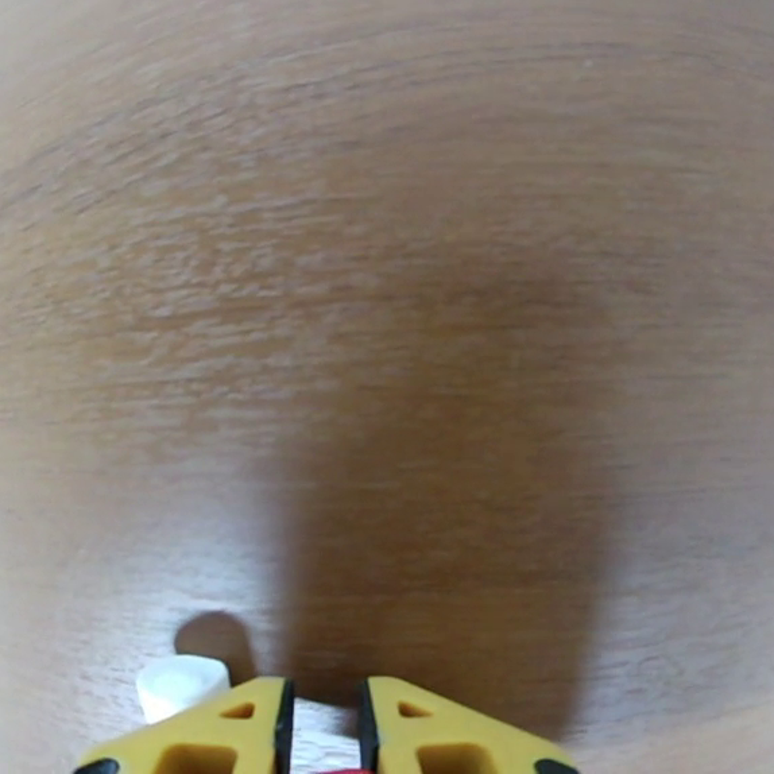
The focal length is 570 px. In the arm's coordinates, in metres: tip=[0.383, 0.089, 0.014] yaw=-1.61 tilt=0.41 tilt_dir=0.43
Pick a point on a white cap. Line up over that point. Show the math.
White cap: at (171, 684)
Spot straight below the gripper: (357, 675)
Offset right in the picture ≈ -0.031 m
Offset up in the picture ≈ 0.000 m
Picture right, in the arm's axes = (cos(yaw), sin(yaw)) = (cos(-1.61), sin(-1.61)) = (-0.039, -0.999)
Picture up, in the arm's axes = (-sin(yaw), cos(yaw)) = (0.999, -0.039)
Move = offset right * picture right + offset up * picture up = -0.031 * (-0.039, -0.999) + 0.000 * (0.999, -0.039) = (0.001, 0.031) m
Target = tip + move = (0.383, 0.089) + (0.001, 0.031) = (0.384, 0.120) m
Distance to move = sqrt(0.001^2 + 0.031^2) = 0.031 m
Lined up to begin with (within 0.02 m)? 0.031 >= 0.02, so no
